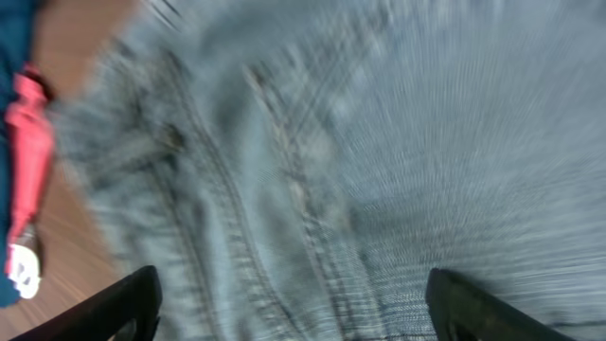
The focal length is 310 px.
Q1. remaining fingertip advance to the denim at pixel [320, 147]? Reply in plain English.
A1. 8.5 cm forward.

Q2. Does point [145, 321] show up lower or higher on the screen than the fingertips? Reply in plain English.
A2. Point [145, 321] is lower in the photo.

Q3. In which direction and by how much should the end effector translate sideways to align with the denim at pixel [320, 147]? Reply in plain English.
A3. Approximately 1.1 cm right.

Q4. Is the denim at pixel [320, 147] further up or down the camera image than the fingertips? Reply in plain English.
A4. In the camera image, the denim at pixel [320, 147] appears further up.

